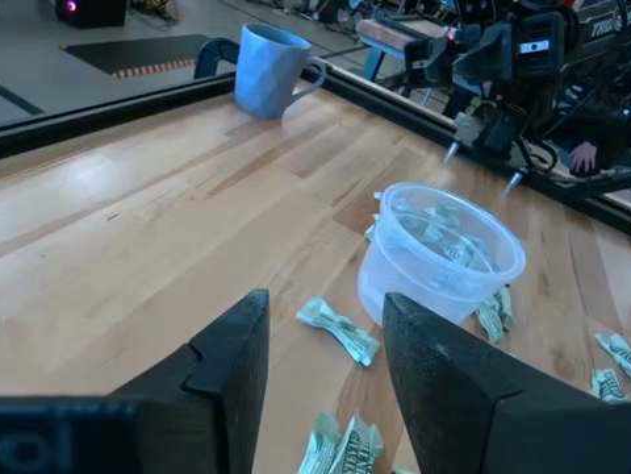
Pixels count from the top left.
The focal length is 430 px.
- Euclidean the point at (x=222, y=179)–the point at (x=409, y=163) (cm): 29.8
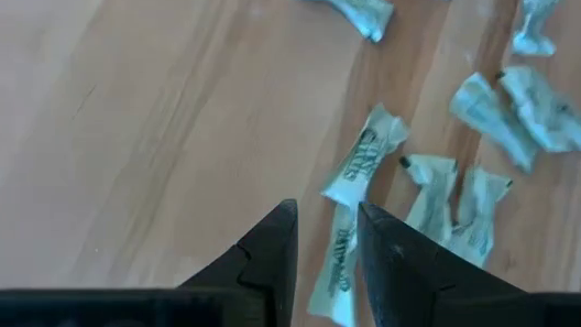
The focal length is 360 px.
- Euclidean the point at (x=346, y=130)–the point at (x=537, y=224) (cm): 12.9
